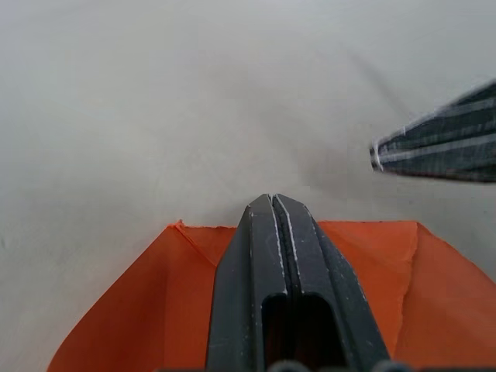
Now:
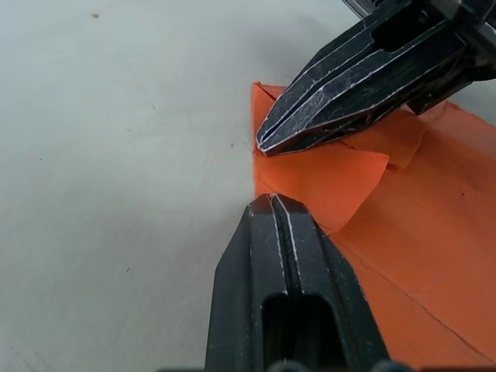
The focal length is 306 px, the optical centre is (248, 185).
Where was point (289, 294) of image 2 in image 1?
on the gripper
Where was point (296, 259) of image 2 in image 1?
on the gripper
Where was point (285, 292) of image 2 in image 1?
on the gripper
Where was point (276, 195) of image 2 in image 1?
on the gripper
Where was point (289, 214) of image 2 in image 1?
on the gripper
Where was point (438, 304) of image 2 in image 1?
out of view
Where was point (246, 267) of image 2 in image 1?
on the gripper
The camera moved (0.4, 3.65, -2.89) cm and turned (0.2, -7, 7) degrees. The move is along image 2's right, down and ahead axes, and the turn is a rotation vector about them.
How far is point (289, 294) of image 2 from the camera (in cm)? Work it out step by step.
Match in image 1: it moves with the camera, so can't triangulate
Depth ~ 5.8 cm
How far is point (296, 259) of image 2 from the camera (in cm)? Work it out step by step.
Match in image 1: it moves with the camera, so can't triangulate
Depth ~ 6.3 cm
